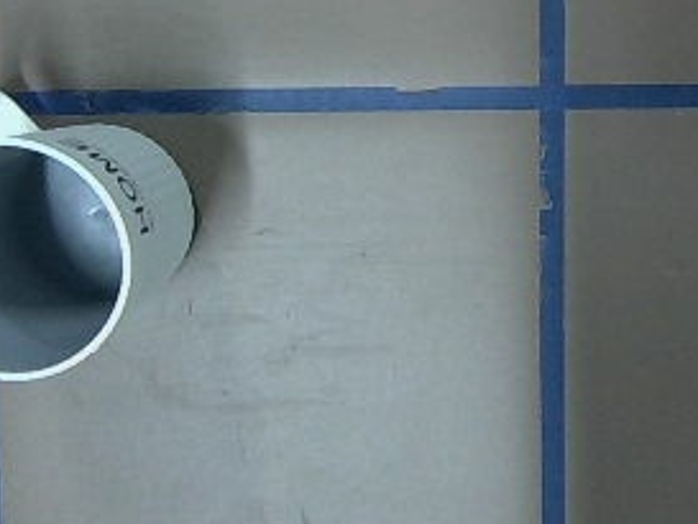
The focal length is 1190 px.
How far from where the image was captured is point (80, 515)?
1.757 ft

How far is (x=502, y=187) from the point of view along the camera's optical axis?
0.484 metres

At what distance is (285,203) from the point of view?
49.7 cm

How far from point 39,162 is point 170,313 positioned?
82 millimetres

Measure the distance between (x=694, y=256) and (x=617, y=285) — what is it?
34 millimetres

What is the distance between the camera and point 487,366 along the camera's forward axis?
1.642 ft

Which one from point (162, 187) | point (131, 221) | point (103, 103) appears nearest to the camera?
point (131, 221)

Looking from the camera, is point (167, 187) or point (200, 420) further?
point (200, 420)

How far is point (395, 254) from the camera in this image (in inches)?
19.51

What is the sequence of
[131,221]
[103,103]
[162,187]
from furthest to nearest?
[103,103] > [162,187] > [131,221]

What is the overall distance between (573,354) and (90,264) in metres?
0.206

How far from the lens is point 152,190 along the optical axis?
0.454 meters

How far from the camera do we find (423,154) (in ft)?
1.593

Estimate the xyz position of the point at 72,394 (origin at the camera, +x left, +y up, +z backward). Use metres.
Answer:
(0.116, -0.055, -0.526)

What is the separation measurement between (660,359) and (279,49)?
203 mm

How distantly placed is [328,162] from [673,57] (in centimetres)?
14.8

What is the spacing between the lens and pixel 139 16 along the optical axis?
0.489 m

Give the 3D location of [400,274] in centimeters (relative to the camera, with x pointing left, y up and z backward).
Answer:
(-2.1, -0.5, -49.7)

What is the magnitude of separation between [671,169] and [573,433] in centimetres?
11.8

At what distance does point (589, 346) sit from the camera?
1.619 feet

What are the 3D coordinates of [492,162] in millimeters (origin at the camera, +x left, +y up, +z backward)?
(-59, 41, -483)
